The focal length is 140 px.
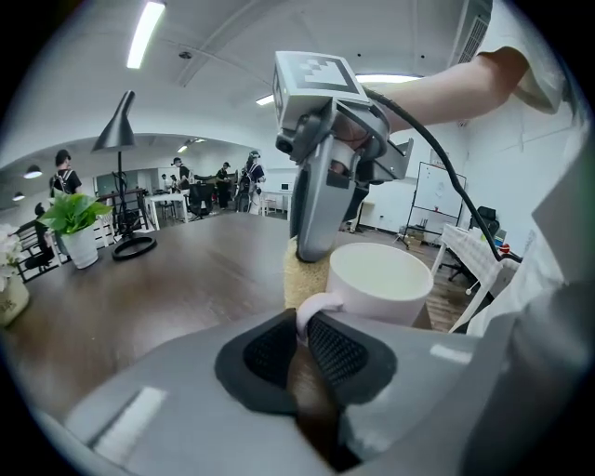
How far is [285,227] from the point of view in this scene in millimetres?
523

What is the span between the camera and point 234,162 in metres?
3.97

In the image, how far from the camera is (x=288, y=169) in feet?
12.71

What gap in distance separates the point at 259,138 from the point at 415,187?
4517mm

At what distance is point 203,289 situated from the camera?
0.18 meters

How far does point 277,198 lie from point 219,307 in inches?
167.37

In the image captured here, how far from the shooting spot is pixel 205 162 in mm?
3679

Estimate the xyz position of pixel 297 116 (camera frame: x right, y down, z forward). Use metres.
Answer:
(-0.001, -0.111, 0.102)

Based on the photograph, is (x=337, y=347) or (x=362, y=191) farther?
(x=362, y=191)

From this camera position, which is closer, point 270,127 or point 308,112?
point 308,112

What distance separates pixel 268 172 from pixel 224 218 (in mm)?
4225

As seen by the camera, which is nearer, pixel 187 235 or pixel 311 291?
pixel 311 291

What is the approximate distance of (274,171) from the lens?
4104mm

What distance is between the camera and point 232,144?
11.235ft

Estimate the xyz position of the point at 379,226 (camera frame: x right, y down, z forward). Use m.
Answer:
(2.008, -0.356, 3.227)

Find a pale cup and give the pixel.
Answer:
(376, 279)

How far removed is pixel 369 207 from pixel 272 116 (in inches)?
153.36

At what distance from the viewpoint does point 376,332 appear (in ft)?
0.19
